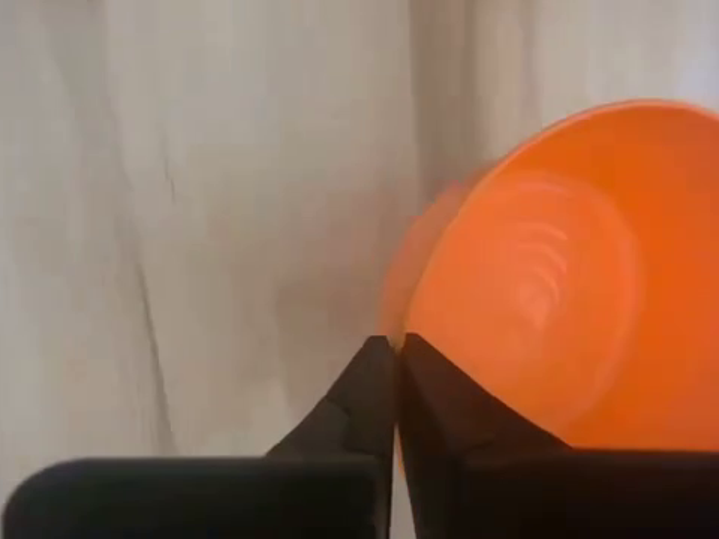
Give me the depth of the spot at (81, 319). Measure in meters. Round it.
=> Depth: 0.17 m.
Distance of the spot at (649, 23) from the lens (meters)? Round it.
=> Close to 0.21 m.
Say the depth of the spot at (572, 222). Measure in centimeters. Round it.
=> Approximately 15 cm.
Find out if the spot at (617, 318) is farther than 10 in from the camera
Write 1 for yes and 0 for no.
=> 0
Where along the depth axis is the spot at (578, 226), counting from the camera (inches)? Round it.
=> That's 6 in.
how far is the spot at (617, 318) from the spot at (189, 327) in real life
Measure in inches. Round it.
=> About 6 in apart.
